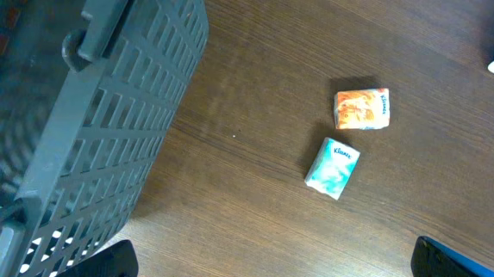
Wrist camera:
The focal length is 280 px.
(1) Which direction and how far sideways to align the fingertips with the teal pack, in millimetres? Tell me briefly.
Solution: Something like 80 mm to the right.
(2) fingertips to the teal pack, forward component along the tool axis only, in millimetres? Tell me briefly.
Solution: About 276 mm.
(3) Should the end effector go left or right so it's aligned with the grey basket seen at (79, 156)? Tell me briefly.
Solution: For the grey basket, it's left.
(4) Distance from the jaw tips to the grey basket along the approach axis, in millimetres? Tell me briefly.
Solution: Close to 104 mm.
